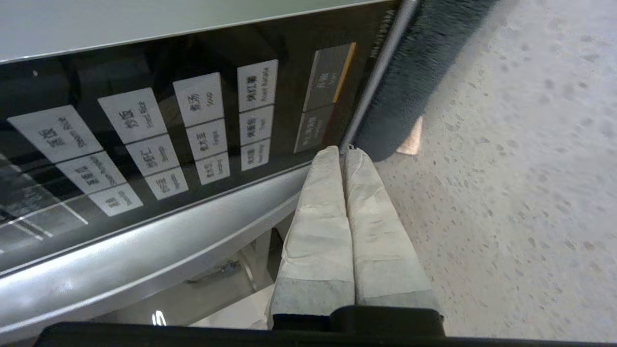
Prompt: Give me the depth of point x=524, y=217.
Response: Looks like 13 cm.

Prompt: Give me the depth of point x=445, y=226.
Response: Looks like 17 cm.

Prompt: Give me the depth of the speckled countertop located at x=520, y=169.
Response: Looks like 12 cm.

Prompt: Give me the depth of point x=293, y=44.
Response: Looks like 10 cm.

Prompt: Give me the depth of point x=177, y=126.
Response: Looks like 11 cm.

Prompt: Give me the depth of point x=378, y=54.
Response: Looks like 12 cm.

